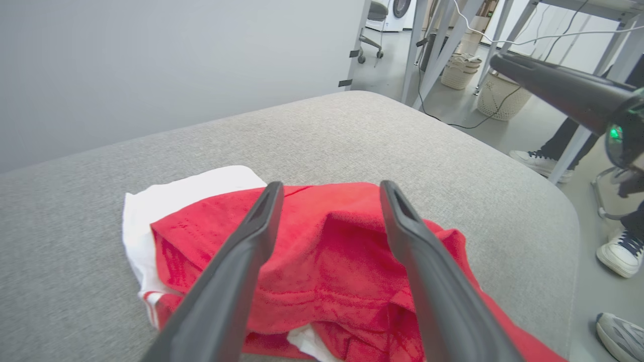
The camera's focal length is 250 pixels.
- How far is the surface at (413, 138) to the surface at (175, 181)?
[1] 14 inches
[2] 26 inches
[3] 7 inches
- [1] 14 inches
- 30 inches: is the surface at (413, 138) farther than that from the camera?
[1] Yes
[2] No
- [2] No
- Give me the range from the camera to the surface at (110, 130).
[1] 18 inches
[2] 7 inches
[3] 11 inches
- [1] 18 inches
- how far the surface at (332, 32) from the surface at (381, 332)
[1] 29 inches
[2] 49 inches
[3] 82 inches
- [1] 29 inches
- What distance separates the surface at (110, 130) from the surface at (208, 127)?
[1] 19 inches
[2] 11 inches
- [2] 11 inches
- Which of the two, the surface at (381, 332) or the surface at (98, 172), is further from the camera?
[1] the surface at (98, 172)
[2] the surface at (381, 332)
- [1] the surface at (98, 172)
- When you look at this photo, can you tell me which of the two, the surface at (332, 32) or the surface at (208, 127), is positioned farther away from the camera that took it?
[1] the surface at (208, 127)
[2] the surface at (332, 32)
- [2] the surface at (332, 32)
